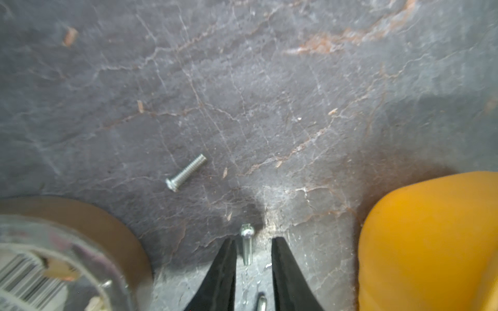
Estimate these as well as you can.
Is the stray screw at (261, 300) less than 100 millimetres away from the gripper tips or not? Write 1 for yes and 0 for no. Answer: 1
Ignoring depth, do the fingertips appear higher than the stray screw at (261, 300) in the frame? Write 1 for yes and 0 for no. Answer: 1
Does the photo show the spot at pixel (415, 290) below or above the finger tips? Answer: below
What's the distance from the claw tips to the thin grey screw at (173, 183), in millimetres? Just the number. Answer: 53
